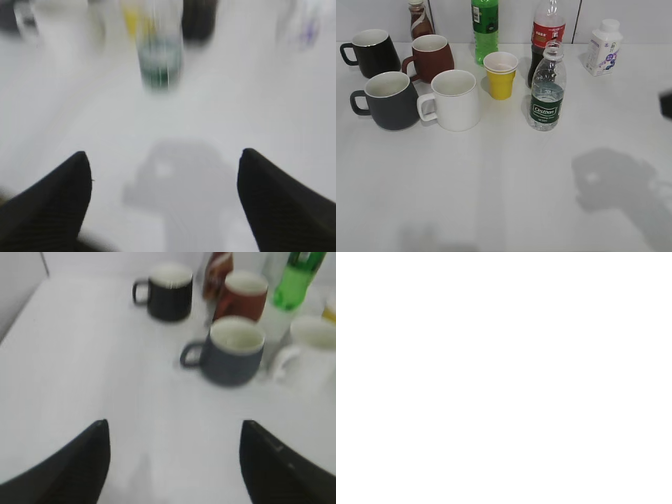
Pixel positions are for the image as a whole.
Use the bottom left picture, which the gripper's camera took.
**Along the approach vector, what's the offset from the TCP to the charcoal mug at (233,352)?
Options: 8.9 inches | 4.1 inches**
8.9 inches

**Is the gripper more to the left than the charcoal mug at (233,352) is?
Options: Yes | No**
Yes

